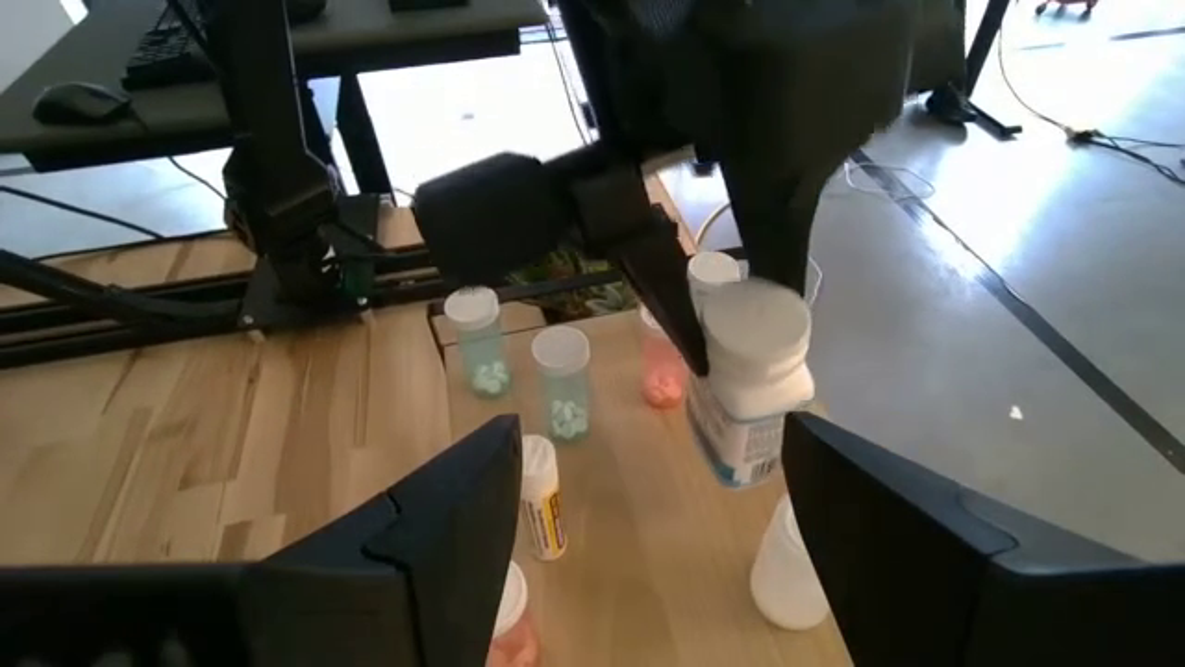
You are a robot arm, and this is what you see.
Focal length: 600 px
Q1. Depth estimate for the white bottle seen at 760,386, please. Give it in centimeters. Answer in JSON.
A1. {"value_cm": 21.3}

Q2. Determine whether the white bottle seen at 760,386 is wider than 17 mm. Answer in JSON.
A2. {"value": true}

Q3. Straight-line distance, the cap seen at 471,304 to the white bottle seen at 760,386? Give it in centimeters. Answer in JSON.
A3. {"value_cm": 15.3}

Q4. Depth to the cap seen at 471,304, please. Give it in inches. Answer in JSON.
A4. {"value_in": 11.8}

